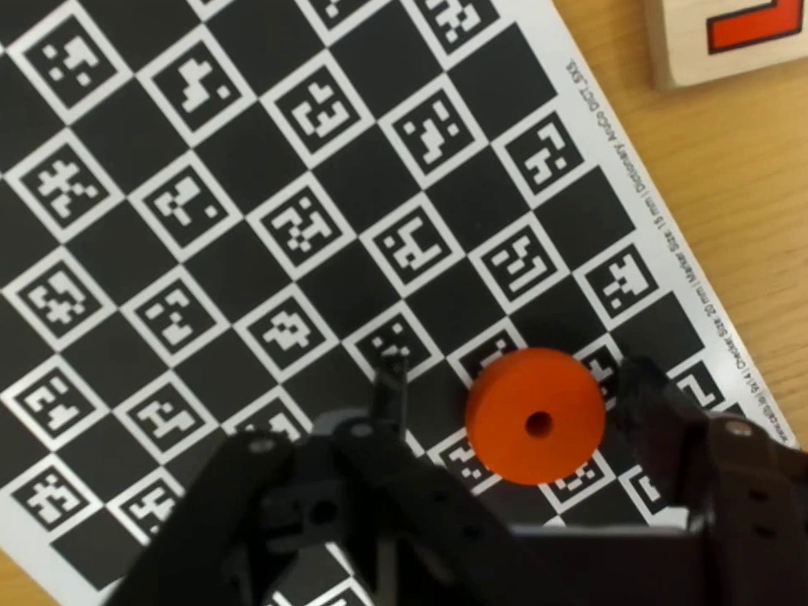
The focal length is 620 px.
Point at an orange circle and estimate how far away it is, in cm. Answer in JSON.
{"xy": [535, 417], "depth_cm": 16.5}
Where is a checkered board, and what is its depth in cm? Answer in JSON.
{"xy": [187, 316], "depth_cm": 15.7}
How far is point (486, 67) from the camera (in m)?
0.147
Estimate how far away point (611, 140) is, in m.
0.153
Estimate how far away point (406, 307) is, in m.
0.161
